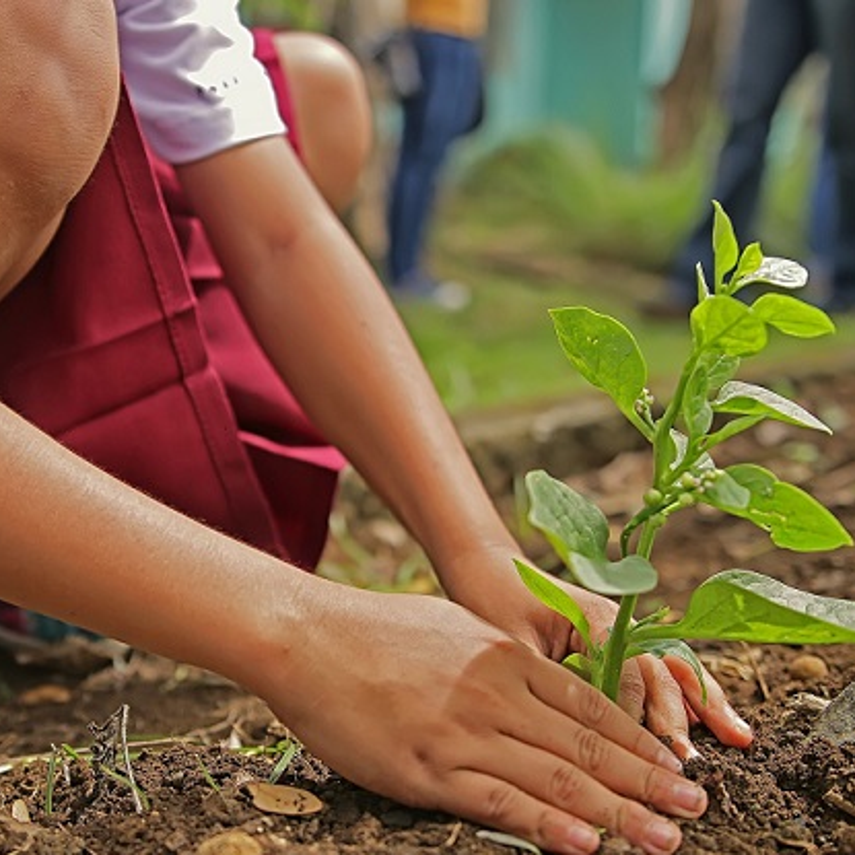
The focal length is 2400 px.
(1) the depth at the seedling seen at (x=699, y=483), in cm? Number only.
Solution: 85.9
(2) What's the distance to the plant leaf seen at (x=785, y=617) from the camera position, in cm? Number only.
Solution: 85.9
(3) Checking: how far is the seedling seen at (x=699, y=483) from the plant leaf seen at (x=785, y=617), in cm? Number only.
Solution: 5.7
